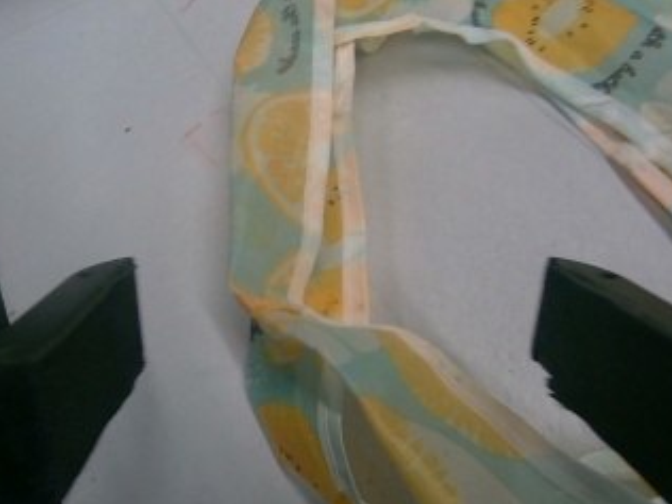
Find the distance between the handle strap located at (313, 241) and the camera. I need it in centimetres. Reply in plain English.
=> In this image, the depth of the handle strap located at (313, 241) is roughly 13.3 cm.
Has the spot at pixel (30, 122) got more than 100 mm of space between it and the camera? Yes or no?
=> yes
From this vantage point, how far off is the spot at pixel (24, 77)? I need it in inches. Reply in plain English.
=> The spot at pixel (24, 77) lies at roughly 7.8 in from the camera.
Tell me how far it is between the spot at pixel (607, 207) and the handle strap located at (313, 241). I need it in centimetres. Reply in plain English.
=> The Euclidean distance from the spot at pixel (607, 207) to the handle strap located at (313, 241) measures 9.7 cm.
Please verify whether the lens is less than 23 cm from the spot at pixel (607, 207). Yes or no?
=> yes
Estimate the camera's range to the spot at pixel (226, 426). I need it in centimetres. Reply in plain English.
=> Looking through the camera, the spot at pixel (226, 426) is about 13.0 cm away.
